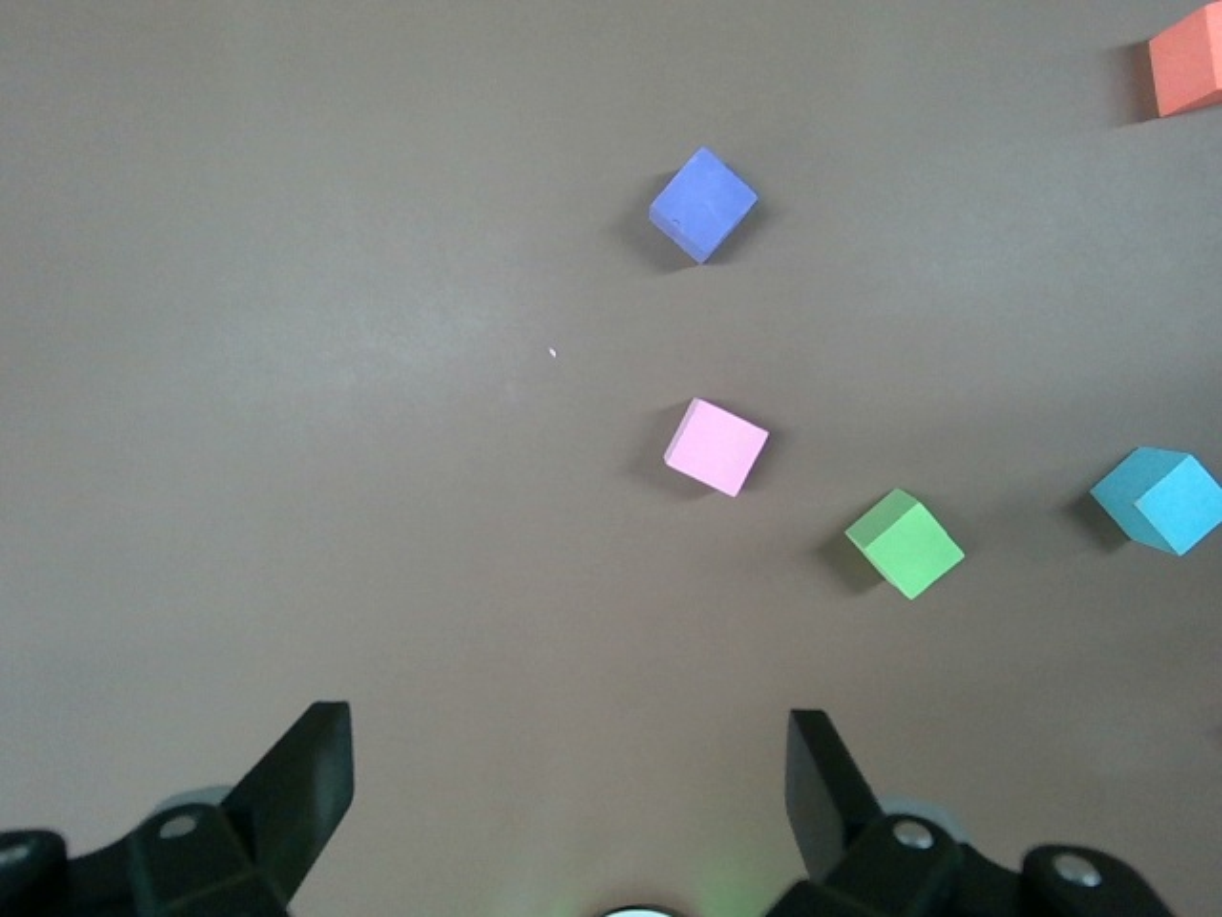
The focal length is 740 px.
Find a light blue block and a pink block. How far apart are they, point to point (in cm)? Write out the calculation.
Light blue block: pixel (707, 199), depth ≈ 57.2 cm
Pink block: pixel (715, 447), depth ≈ 59.7 cm
Offset in the image plane ≈ 19.2 cm
Depth offset = 59.7 - 57.2 = 2.5 cm
Total distance = √(offset in the image plane² + depth offset²) = √(19.2² + 2.5²) = 19.4 cm
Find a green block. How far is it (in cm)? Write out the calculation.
Position in the image: (902, 539)
Edges: (873, 507), (937, 578)
Span in the image = √((937 - 873)² + (578 - 507)²) = 96 px
Real span ≈ 7.9 cm
Depth = focal length × real span / span in the image = 740 × 7.9 / 96 = 60.9 cm
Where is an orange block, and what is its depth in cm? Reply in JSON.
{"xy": [1186, 56], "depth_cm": 58.1}
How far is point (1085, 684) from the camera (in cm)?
68.1
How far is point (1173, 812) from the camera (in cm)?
69.5
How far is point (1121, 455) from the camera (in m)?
0.653
